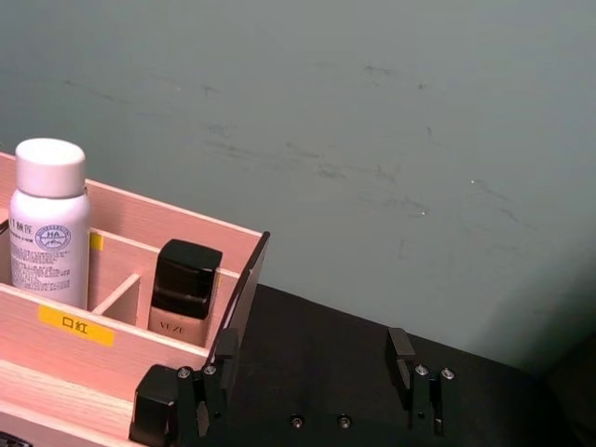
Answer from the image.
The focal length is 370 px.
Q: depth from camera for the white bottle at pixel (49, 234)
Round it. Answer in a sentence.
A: Looking through the camera, the white bottle at pixel (49, 234) is about 0.22 metres away.
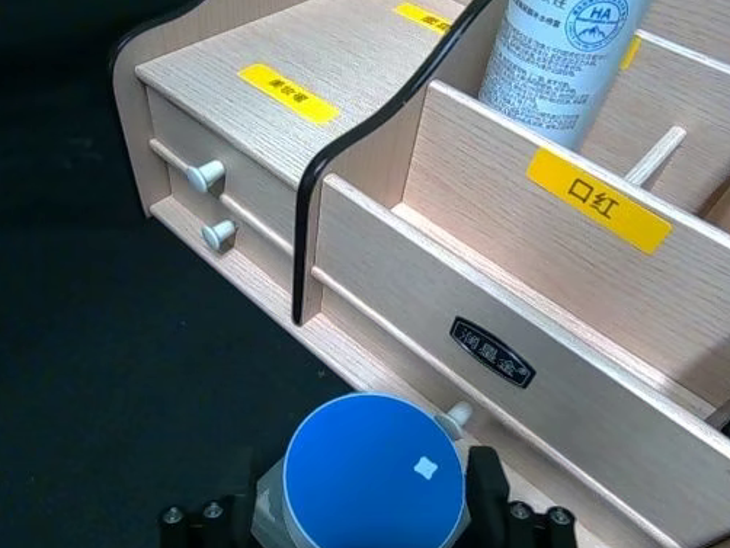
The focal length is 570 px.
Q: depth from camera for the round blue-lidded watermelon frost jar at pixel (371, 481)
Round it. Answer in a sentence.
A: Looking through the camera, the round blue-lidded watermelon frost jar at pixel (371, 481) is about 0.16 metres away.
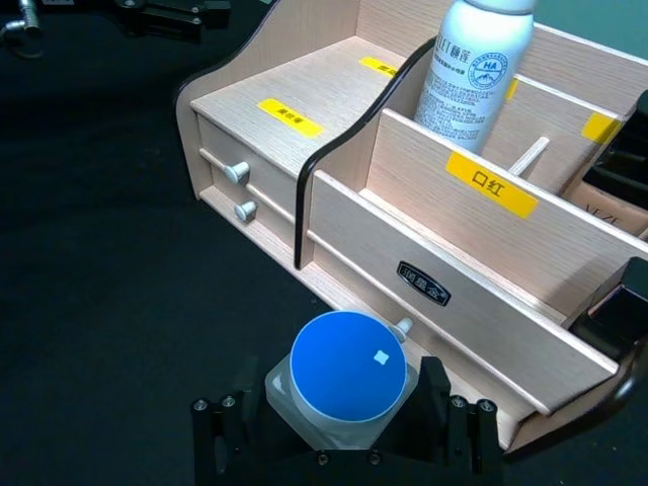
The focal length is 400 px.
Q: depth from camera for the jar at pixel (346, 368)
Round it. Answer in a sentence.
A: Looking through the camera, the jar at pixel (346, 368) is about 0.18 metres away.
